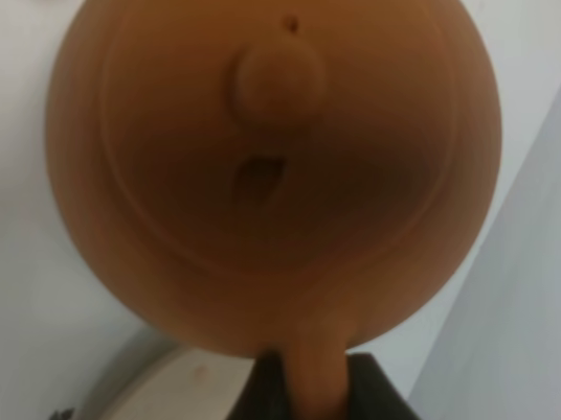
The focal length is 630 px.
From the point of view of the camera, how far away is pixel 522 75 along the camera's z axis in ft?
1.253

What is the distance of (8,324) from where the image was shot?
177mm

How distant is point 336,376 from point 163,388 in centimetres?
13.6

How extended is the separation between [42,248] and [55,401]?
0.180 feet

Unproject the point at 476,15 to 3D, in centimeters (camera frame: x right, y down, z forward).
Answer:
(9.6, -9.5, 31.3)

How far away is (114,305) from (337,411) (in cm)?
12.0

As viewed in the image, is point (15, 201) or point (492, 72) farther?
point (492, 72)

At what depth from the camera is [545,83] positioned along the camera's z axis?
412mm

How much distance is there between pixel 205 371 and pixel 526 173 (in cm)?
30.7

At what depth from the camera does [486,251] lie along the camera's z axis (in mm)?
449

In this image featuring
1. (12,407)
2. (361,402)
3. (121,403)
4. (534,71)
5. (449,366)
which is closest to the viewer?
(361,402)

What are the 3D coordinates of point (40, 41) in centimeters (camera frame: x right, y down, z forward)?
(-5.9, -4.1, 15.7)

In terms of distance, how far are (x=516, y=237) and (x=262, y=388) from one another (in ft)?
1.241

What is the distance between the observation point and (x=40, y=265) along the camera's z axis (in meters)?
0.178

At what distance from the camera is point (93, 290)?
0.639 feet

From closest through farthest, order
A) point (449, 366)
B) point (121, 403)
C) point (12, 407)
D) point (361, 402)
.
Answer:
point (361, 402) → point (12, 407) → point (121, 403) → point (449, 366)

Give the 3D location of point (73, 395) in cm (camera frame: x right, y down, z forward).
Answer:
(-6.7, 6.0, 20.4)

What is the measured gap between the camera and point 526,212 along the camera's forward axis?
0.440 meters

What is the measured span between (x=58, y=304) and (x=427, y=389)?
1.083 ft

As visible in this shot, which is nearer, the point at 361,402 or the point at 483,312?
the point at 361,402

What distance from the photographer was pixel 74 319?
19.4 centimetres

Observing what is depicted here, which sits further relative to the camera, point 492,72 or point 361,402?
point 492,72

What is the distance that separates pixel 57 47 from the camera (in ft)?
0.527
